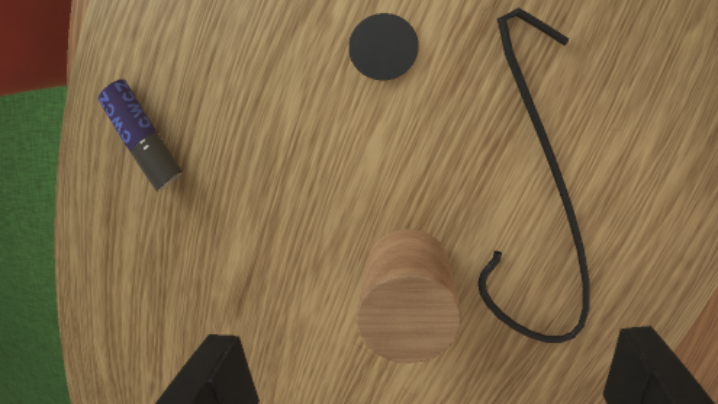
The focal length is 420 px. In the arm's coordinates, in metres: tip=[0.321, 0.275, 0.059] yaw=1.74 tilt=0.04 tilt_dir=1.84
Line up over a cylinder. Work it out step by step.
Cylinder: at (408, 298)
Spot straight below the gripper: (422, 275)
Offset right in the image ≈ -0.005 m
Offset up in the image ≈ -0.007 m
Image right, in the arm's axes = (cos(yaw), sin(yaw)) = (cos(1.74), sin(1.74)) = (-0.168, 0.986)
Image up, in the arm's axes = (-sin(yaw), cos(yaw)) = (-0.986, -0.168)
Move = offset right · image right + offset up · image up = -0.005 · (-0.168, 0.986) + (-0.007) · (-0.986, -0.168) = (0.008, -0.004) m
New position = tip + move = (0.321, 0.275) + (0.008, -0.004) = (0.329, 0.271) m
Distance to move = √(0.008² + (-0.004)²) = 0.009 m
Lined up to begin with (within 0.02 m)? 0.009 < 0.02, so yes
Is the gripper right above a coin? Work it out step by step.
Coin: at (383, 47)
Spot straight below the gripper: (422, 275)
Offset right in the image ≈ -0.012 m
Offset up in the image ≈ 0.073 m
Image right, in the arm's axes = (cos(yaw), sin(yaw)) = (cos(1.74), sin(1.74)) = (-0.168, 0.986)
Image up, in the arm's axes = (-sin(yaw), cos(yaw)) = (-0.986, -0.168)
Move = offset right · image right + offset up · image up = -0.012 · (-0.168, 0.986) + 0.073 · (-0.986, -0.168) = (-0.070, -0.024) m
New position = tip + move = (0.321, 0.275) + (-0.070, -0.024) = (0.251, 0.251) m
Distance to move = √((-0.070)² + (-0.024)²) = 0.074 m
Lined up (within 0.02 m)? 0.074 ≥ 0.02, so no
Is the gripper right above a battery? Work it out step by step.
Battery: at (139, 134)
Spot straight below the gripper: (422, 275)
Offset right in the image ≈ -0.110 m
Offset up in the image ≈ 0.051 m
Image right, in the arm's axes = (cos(yaw), sin(yaw)) = (cos(1.74), sin(1.74)) = (-0.168, 0.986)
Image up, in the arm's axes = (-sin(yaw), cos(yaw)) = (-0.986, -0.168)
Move = offset right · image right + offset up · image up = -0.110 · (-0.168, 0.986) + 0.051 · (-0.986, -0.168) = (-0.032, -0.117) m
New position = tip + move = (0.321, 0.275) + (-0.032, -0.117) = (0.289, 0.158) m
Distance to move = √((-0.032)² + (-0.117)²) = 0.121 m
Lined up (within 0.02 m)? 0.121 ≥ 0.02, so no
